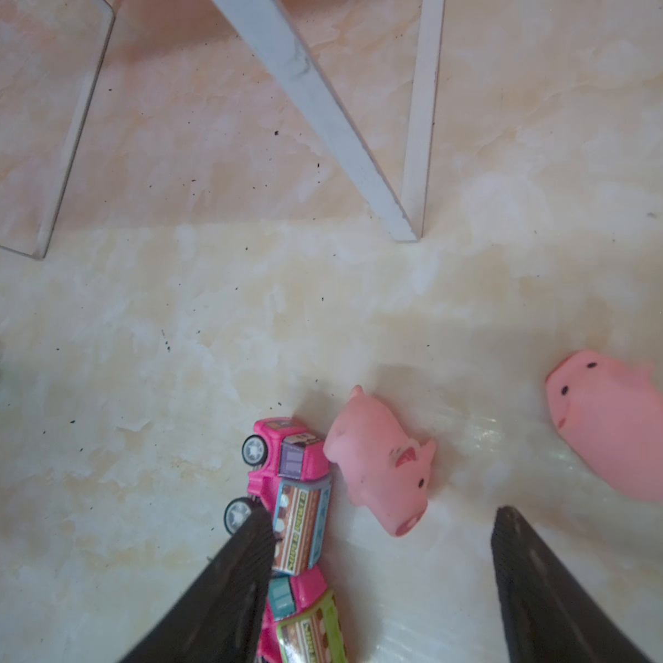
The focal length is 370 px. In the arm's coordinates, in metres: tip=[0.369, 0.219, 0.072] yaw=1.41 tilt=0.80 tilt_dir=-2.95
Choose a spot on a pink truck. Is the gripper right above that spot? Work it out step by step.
Pink truck: pixel (291, 477)
Spot straight below the gripper: (414, 506)
Gap right in the picture ≈ -0.050 m
Gap up in the picture ≈ 0.006 m
Picture right, in the arm's axes = (cos(yaw), sin(yaw)) = (cos(1.41), sin(1.41)) = (0.160, 0.987)
Picture up, in the arm's axes = (-sin(yaw), cos(yaw)) = (-0.987, 0.160)
Move = gap right · picture right + gap up · picture up = -0.050 · (0.160, 0.987) + 0.006 · (-0.987, 0.160) = (-0.014, -0.048) m
Goal = tip + move = (0.369, 0.219) + (-0.014, -0.048) = (0.355, 0.171) m
Distance to move = √((-0.014)² + (-0.048)²) = 0.050 m
Lined up (within 0.02 m)? 0.050 ≥ 0.02, so no
